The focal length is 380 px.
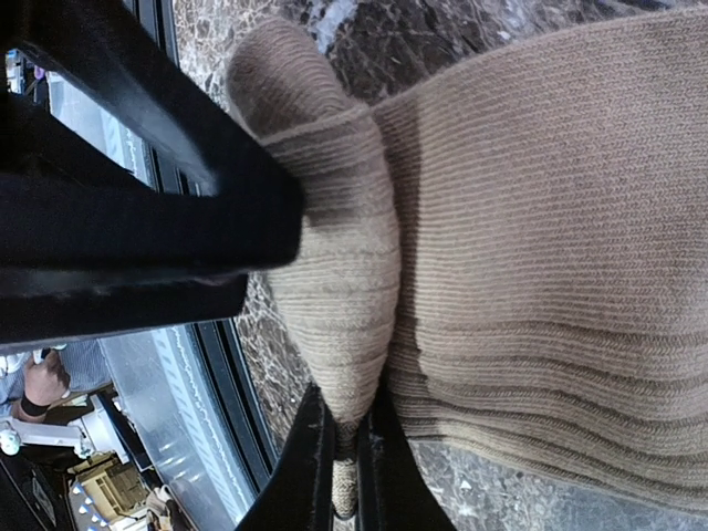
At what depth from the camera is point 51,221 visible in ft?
0.107

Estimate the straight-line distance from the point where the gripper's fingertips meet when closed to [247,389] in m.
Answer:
0.096

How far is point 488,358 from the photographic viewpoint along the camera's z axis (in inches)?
2.48

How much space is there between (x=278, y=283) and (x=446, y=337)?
3.4cm

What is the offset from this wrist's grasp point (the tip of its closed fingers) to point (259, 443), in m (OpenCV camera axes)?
(-0.044, 0.060, 0.095)

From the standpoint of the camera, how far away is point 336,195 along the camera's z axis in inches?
2.44

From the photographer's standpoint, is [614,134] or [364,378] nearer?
[614,134]

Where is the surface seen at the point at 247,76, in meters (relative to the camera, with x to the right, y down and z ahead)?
(-0.018, -0.036, 0.064)

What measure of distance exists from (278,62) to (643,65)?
5.8 cm

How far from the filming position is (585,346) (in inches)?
1.95

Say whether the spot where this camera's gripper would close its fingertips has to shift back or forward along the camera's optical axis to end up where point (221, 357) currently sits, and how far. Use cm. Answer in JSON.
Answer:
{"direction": "forward", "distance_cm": 9.0}

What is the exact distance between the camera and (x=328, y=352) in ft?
0.229

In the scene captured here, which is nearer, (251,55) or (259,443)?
(251,55)

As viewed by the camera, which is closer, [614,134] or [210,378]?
[614,134]

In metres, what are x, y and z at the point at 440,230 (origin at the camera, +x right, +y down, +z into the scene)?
(0.017, -0.006, 0.063)

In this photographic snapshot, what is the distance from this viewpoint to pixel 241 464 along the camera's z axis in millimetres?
205

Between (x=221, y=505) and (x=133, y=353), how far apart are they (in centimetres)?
16.1

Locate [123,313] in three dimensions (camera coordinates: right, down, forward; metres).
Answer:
(-0.042, 0.009, 0.064)

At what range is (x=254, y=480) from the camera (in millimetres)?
201

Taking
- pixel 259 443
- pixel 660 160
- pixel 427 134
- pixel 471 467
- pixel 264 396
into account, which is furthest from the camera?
pixel 259 443

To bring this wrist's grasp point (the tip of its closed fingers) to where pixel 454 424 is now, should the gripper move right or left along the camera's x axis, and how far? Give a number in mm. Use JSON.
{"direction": "right", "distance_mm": 23}

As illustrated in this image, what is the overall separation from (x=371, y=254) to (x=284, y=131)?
26 mm

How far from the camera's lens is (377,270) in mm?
65

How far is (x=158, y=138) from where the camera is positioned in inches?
1.88

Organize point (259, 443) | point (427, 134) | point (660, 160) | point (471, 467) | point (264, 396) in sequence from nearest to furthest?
point (660, 160)
point (427, 134)
point (471, 467)
point (264, 396)
point (259, 443)

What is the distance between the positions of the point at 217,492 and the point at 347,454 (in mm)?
272

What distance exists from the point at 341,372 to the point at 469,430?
0.099ft
